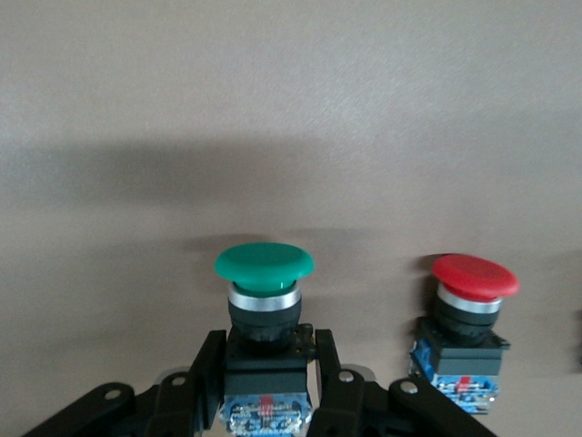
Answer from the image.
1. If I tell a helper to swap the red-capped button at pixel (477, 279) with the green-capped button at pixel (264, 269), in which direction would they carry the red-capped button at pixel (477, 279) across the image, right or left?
left
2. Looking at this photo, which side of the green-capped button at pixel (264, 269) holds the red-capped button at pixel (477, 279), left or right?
right
